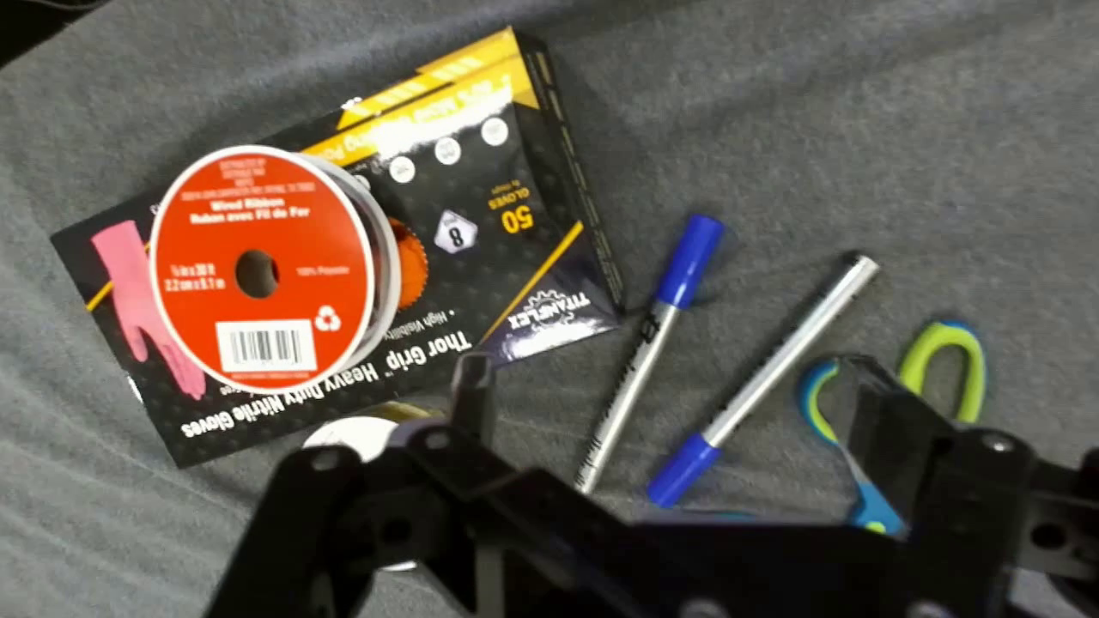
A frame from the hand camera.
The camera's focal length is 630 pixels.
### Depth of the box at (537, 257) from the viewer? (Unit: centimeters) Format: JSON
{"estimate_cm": 27.2}

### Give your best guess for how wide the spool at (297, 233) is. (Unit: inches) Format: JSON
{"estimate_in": 4.0}

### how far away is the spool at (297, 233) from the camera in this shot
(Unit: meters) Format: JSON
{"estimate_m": 0.247}

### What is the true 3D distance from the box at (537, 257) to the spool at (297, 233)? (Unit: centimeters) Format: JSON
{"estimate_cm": 9.7}

